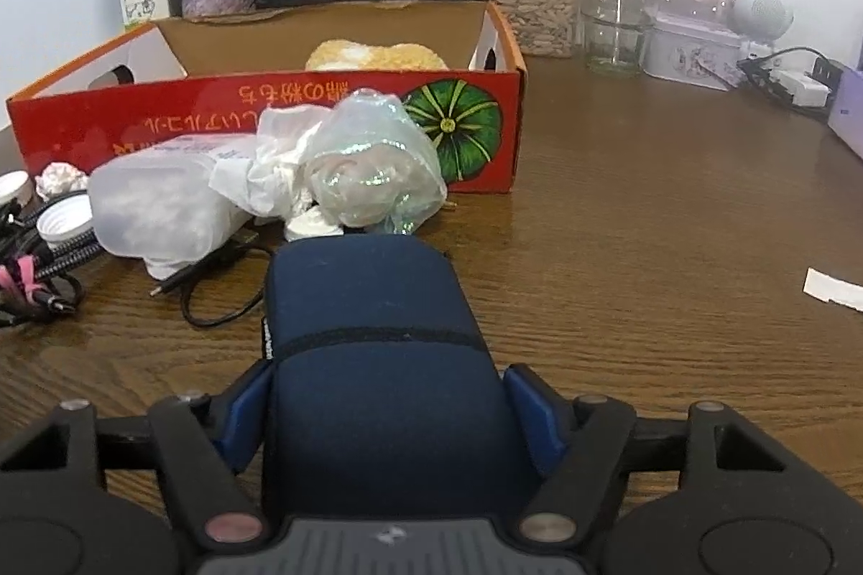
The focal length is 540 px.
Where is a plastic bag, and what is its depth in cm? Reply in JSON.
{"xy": [370, 162], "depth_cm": 22.7}
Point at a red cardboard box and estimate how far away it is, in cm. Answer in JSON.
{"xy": [159, 97], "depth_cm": 27.0}
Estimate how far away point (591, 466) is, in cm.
7.0
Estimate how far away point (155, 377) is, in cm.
18.7
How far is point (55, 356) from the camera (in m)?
0.19
